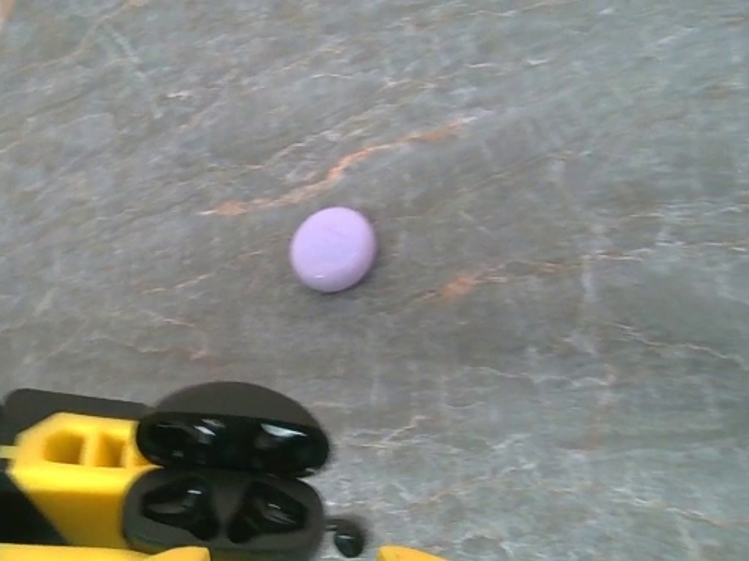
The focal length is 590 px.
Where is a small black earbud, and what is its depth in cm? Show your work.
Location: (349, 533)
Opposite edges: (345, 518), (345, 555)
Size in the image = 555 − 518 = 37 px
Actual size ≈ 1.8 cm
Depth = focal length × actual size ÷ size in the image = 590 × 1.8 ÷ 37 = 28.7 cm
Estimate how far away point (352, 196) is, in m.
0.352
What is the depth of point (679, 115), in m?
0.284
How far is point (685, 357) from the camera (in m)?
0.251
